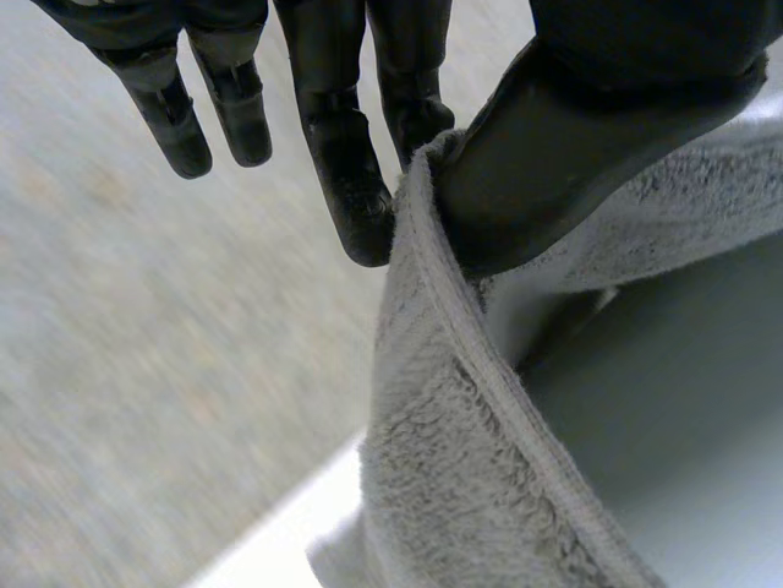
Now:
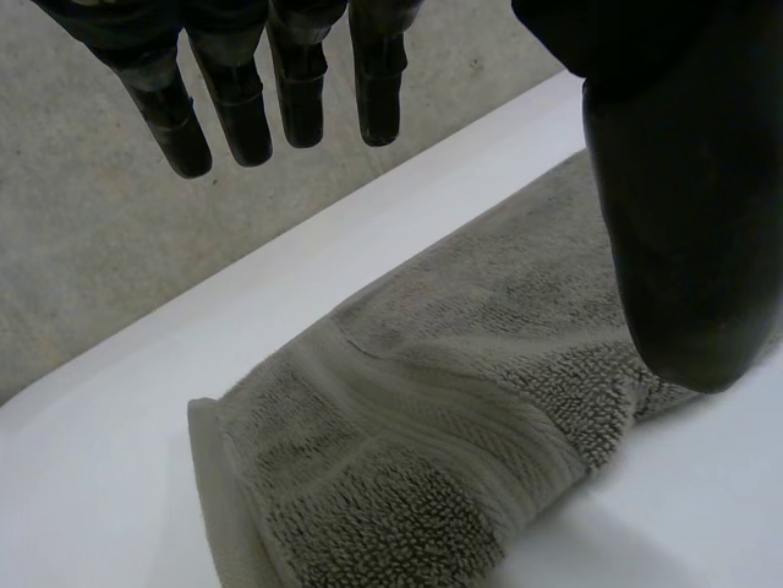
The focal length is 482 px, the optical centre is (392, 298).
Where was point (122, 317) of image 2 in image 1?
[215, 549]
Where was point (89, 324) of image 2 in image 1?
[181, 562]
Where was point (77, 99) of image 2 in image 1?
[168, 329]
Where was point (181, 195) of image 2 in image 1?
[269, 403]
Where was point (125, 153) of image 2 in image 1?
[212, 372]
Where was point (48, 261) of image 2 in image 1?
[139, 498]
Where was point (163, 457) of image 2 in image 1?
out of view
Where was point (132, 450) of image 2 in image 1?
out of view
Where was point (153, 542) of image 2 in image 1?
out of view
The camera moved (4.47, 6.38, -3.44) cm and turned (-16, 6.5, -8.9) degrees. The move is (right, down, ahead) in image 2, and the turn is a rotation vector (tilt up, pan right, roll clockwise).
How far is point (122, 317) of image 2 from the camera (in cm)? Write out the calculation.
Same point in image 1: (215, 549)
Lens distortion: small
With the camera's turn undone = (215, 549) rotated by (16, -6.5, 8.9) degrees = (144, 373)
Shift in y = 373 - 317 = 56 px
Pixels from centre = 373 - 298 = 75 px
Depth = (focal length * move down - pixels from centre * move ahead) / shift = (482 * 6.38 - 75 * (-3.44)) / 56 = (3075.16 - (-258)) / 56 = 3333.16 / 56 = 59.5 cm
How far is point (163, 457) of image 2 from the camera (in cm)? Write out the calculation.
Same point in image 1: out of view, so can't triangulate
Depth by eye ≈ 31.5 cm
